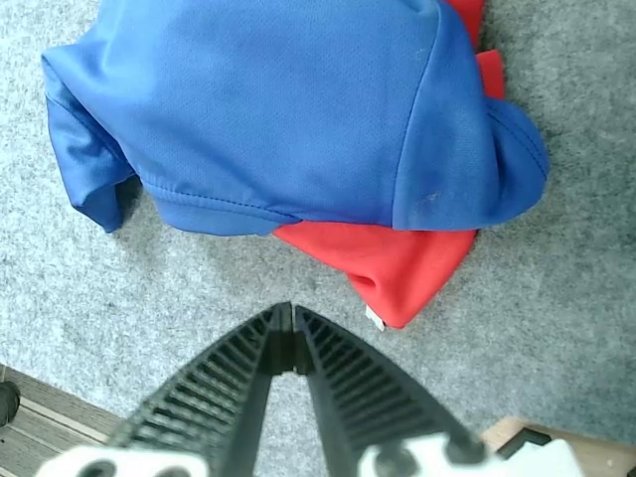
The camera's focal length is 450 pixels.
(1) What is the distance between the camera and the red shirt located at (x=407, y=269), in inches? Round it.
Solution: 9 in
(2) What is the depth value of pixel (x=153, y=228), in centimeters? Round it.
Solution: 32 cm
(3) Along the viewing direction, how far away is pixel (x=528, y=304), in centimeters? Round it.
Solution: 24 cm
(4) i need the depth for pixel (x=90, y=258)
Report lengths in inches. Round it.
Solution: 13 in
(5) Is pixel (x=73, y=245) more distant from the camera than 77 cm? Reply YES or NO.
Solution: NO
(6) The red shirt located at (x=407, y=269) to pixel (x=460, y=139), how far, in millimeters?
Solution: 75 mm
